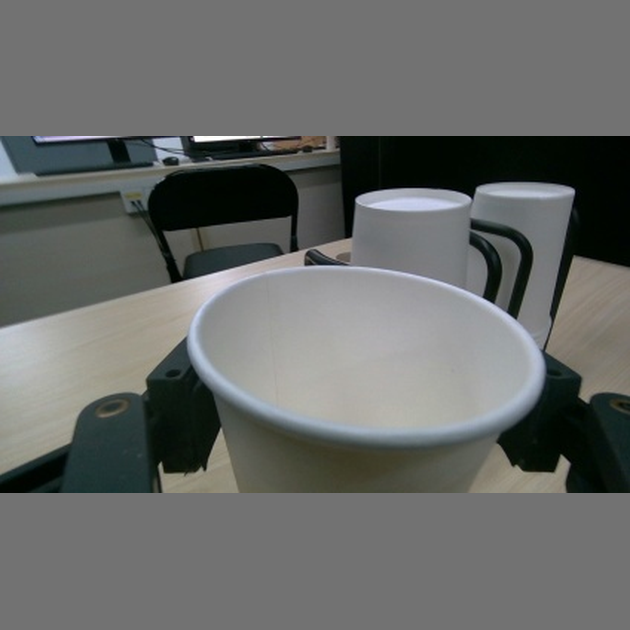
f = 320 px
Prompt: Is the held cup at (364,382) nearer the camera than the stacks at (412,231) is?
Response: yep

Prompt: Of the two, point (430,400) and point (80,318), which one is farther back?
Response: point (80,318)

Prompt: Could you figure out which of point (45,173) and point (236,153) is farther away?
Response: point (236,153)

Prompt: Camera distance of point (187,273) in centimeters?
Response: 113.6 centimetres

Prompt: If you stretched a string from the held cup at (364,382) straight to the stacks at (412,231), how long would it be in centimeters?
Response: 7.0 centimetres

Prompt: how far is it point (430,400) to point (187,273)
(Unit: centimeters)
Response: 116.0 centimetres

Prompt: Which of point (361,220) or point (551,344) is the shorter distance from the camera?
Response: point (361,220)

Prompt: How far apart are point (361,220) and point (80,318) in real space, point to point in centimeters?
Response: 39.5 centimetres

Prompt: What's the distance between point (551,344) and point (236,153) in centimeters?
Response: 172.2 centimetres

